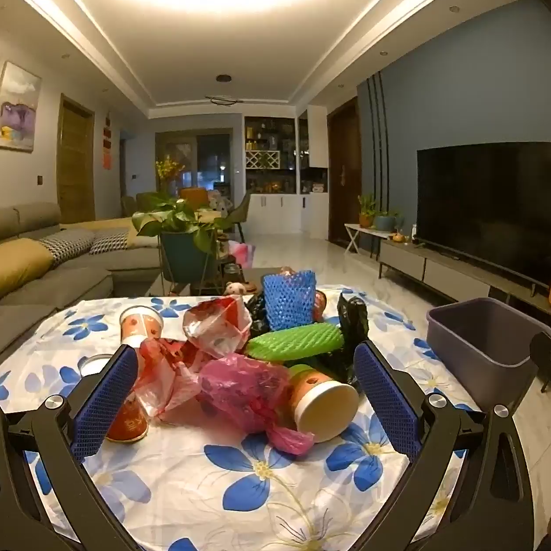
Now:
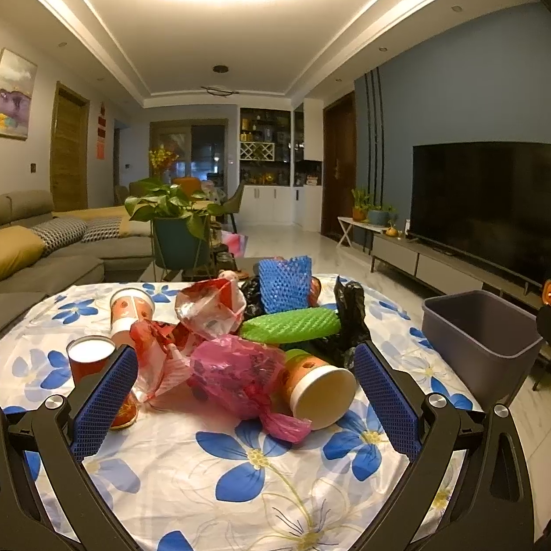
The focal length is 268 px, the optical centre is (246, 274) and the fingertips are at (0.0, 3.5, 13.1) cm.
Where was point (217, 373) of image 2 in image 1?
[223, 390]
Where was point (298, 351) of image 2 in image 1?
[303, 366]
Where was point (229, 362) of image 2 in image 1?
[235, 380]
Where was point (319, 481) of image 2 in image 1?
[321, 491]
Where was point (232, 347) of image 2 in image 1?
[237, 366]
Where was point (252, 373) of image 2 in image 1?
[258, 389]
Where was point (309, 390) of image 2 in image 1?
[313, 404]
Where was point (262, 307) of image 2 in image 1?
[268, 323]
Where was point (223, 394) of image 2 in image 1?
[230, 409]
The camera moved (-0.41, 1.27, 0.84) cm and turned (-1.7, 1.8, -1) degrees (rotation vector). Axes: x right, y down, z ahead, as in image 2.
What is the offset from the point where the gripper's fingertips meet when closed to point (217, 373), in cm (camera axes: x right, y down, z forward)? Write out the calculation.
Same point in image 1: (223, 390)
Lens distortion: small
Without the rotation = (223, 390) rotated by (1.7, -1.8, 1) degrees = (213, 381)
Parallax in y = 381 - 373 = 8 px, too small to triangulate
Estimated depth ≈ 22.8 cm
Right of the camera ≈ -2.6 cm
Down from the camera ≈ 8.9 cm
Offset = (right, down, depth) - fingertips = (-2.6, 8.9, 22.8) - (0.0, 3.5, 13.1) = (-2.6, 5.4, 9.7) cm
If I closed now, would that point be between the fingertips? no
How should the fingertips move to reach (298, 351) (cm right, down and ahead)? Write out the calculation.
Same point in image 1: (303, 366)
Lens distortion: small
Without the rotation = (303, 366) rotated by (1.7, -1.8, 1) degrees = (292, 358)
Parallax in y = 358 - 351 = 7 px, too small to triangulate
Estimated depth ≈ 29.3 cm
Right of the camera ≈ 6.0 cm
Down from the camera ≈ 8.8 cm
Offset = (right, down, depth) - fingertips = (6.0, 8.8, 29.3) - (0.0, 3.5, 13.1) = (6.0, 5.3, 16.2) cm
If I closed now, would that point be between the fingertips? no
